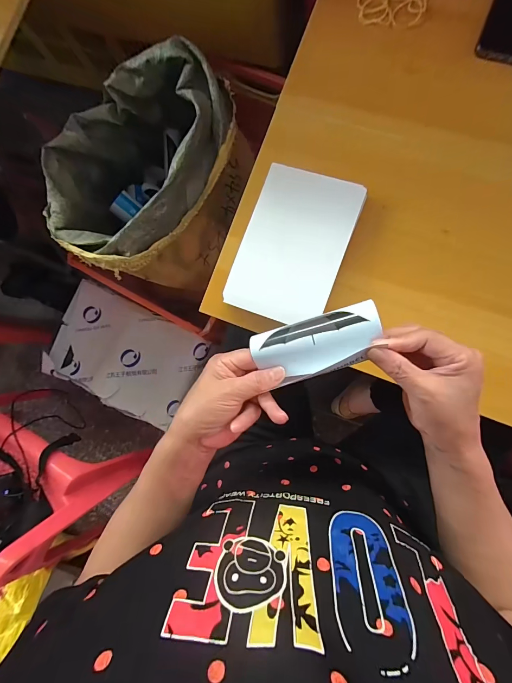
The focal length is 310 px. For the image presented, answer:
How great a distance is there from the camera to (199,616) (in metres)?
0.191

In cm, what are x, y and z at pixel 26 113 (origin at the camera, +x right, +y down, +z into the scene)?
(-66.2, -65.7, 89.3)

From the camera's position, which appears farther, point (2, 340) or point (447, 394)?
point (2, 340)

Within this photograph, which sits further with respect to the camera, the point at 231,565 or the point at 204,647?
the point at 231,565

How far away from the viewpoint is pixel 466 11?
0.389 meters

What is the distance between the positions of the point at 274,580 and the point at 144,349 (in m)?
0.663

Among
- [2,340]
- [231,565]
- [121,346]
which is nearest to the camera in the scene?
[231,565]

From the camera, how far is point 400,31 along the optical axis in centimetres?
40.9

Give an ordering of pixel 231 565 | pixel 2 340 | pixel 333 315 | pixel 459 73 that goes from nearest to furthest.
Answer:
pixel 231 565
pixel 333 315
pixel 459 73
pixel 2 340

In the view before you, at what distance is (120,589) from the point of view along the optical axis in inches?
8.34

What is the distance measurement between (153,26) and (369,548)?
3.991ft

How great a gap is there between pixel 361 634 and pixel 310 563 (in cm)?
5.0

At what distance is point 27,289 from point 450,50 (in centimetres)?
125.3

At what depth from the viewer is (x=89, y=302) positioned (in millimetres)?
821

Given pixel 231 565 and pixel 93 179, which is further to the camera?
pixel 93 179

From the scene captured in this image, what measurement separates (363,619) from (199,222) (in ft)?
1.860

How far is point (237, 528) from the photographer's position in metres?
0.249

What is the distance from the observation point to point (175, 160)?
44.5 cm

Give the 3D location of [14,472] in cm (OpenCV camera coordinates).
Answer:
(-55.6, 30.2, 71.3)

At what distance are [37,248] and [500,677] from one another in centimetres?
126.3

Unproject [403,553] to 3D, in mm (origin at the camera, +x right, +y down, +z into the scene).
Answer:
(114, 163, 238)

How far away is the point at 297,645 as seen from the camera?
170 millimetres

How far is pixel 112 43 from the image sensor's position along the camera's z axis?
875 mm
